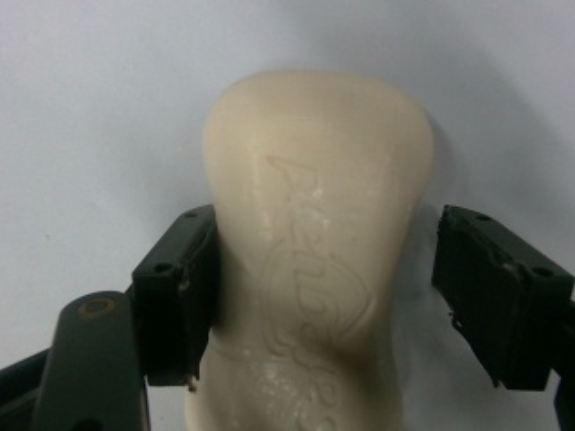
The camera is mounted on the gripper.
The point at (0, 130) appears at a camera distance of 11 centimetres.
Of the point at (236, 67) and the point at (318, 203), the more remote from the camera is the point at (236, 67).
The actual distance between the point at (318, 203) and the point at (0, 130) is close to 10 centimetres.
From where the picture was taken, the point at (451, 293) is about 9 centimetres away.
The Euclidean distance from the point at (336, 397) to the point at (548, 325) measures 4 centimetres.
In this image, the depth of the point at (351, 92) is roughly 7 centimetres.
